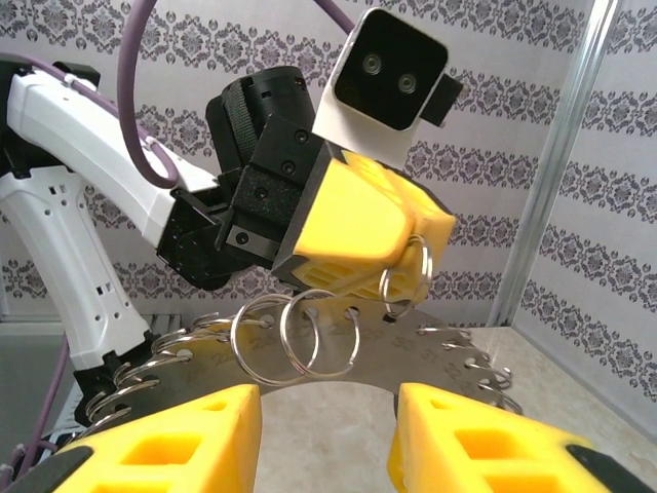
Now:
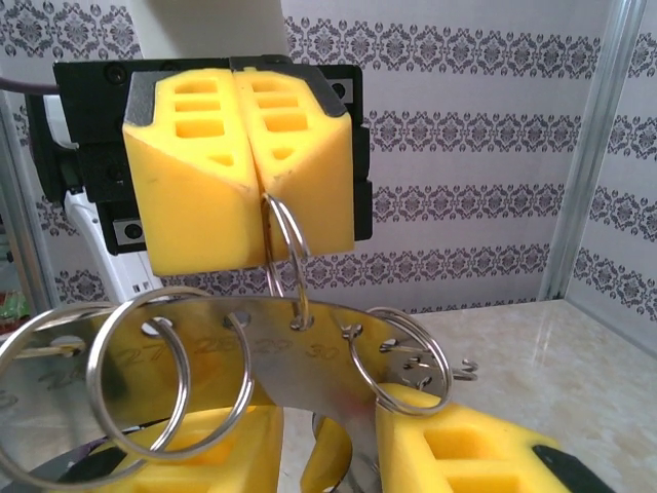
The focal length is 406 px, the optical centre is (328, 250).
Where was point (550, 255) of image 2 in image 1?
[502, 284]
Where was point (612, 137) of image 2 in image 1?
[564, 180]
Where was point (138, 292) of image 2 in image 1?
[101, 293]
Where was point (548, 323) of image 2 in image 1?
[495, 348]
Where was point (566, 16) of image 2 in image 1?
[531, 66]
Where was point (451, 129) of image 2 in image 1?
[420, 157]
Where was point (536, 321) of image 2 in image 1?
[483, 346]
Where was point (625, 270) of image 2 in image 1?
[566, 304]
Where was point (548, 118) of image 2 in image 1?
[509, 156]
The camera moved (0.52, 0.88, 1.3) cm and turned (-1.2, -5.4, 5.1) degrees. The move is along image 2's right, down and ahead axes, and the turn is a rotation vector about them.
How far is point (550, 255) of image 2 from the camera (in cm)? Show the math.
Same point in image 1: (502, 284)
Lens distortion: small
With the camera's turn undone = (502, 284) rotated by (1.2, 5.4, -5.1) degrees = (551, 259)
Shift in y = 259 - 255 = 4 px, too small to triangulate
Depth by eye ≈ 89.1 cm
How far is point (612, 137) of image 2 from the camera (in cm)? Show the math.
Same point in image 1: (564, 180)
Lens distortion: small
With the camera's turn undone = (564, 180) rotated by (1.2, 5.4, -5.1) degrees = (611, 143)
Shift in y = 143 - 137 = 6 px, too small to triangulate
Depth by eye ≈ 76.9 cm
